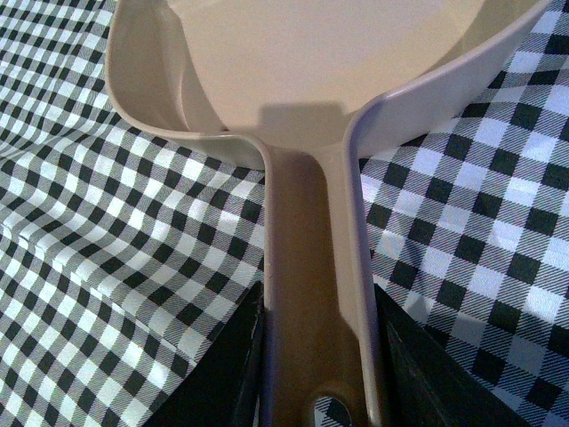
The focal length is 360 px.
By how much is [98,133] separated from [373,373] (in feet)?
0.769

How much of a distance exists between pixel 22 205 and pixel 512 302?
0.287 metres

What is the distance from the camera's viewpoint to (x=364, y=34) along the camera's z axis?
189 mm

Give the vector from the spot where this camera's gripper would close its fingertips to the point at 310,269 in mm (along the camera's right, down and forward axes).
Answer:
(-1, -7, 1)

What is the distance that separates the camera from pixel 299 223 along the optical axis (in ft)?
0.353

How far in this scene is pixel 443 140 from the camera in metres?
0.161

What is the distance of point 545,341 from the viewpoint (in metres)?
0.131

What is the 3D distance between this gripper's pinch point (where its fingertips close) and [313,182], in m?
0.037

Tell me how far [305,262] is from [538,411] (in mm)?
105

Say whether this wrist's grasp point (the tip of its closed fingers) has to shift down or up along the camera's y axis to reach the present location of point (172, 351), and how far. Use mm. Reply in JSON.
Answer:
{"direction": "down", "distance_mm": 47}

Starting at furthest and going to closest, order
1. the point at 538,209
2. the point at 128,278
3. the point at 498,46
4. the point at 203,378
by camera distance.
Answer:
the point at 128,278 → the point at 538,209 → the point at 498,46 → the point at 203,378

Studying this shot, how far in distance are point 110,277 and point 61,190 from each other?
3.48 inches

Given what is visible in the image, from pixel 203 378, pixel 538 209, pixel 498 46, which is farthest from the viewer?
pixel 538 209

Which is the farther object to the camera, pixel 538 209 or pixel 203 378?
pixel 538 209

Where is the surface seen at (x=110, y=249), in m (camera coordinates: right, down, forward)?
(-0.101, 0.018, 0.206)

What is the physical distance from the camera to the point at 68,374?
0.655 feet

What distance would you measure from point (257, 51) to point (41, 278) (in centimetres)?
20.1

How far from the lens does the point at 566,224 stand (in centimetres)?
13.7

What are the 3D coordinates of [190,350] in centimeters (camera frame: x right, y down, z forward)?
(-4.3, 6.1, 16.3)

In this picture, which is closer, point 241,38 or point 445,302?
point 445,302

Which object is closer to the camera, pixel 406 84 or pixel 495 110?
pixel 406 84

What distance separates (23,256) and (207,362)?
0.237 metres

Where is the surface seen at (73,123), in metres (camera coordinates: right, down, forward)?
(-0.155, -0.070, 0.259)

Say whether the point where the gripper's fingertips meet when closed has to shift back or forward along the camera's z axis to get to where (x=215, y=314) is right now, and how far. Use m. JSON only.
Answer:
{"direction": "forward", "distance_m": 0.070}

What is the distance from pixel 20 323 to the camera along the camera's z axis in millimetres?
225

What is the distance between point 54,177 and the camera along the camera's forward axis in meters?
0.240

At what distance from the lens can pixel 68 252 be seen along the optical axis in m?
0.207
